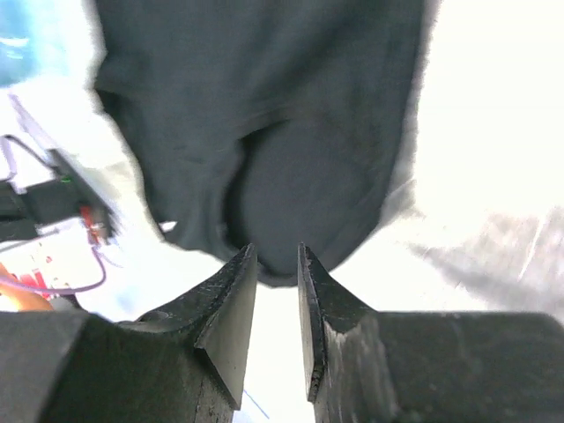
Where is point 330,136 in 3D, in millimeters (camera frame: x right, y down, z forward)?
(20, -36, 168)

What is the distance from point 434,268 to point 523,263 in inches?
1.41

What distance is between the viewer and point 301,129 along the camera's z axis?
0.592ft

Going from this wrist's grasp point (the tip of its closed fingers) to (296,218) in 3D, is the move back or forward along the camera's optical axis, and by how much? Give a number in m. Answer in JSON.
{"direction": "forward", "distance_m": 0.056}

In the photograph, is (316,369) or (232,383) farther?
(232,383)

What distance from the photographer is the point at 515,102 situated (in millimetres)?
113

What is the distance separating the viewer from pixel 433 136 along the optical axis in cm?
13.6

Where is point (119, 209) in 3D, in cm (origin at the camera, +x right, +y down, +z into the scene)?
(-21.9, -0.1, 44.5)

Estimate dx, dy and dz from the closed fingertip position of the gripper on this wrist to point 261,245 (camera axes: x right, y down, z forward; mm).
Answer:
(-14, 6, 91)

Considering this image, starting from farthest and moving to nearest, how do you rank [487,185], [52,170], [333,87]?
[52,170] > [333,87] > [487,185]

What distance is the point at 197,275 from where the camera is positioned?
33.9 cm

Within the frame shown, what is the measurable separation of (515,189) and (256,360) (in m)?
0.261

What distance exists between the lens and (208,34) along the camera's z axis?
0.684ft

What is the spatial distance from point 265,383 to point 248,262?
23.2 centimetres

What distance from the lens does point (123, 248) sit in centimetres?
48.6

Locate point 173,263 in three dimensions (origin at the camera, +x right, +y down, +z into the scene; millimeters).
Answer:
(-125, 57, 374)

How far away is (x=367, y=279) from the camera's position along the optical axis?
0.608ft

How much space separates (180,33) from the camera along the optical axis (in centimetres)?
22.7

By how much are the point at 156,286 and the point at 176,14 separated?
1.082 feet

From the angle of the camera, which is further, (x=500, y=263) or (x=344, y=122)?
(x=344, y=122)

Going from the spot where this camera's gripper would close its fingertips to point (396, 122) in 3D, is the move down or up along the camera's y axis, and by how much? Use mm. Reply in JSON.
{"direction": "up", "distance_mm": 54}

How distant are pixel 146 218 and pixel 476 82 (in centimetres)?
35.2

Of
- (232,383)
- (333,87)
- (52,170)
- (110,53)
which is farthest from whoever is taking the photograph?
(52,170)

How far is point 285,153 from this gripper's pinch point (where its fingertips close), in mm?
67

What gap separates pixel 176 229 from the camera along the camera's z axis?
0.335 metres

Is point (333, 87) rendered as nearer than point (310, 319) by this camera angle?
No

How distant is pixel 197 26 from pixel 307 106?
0.098 metres
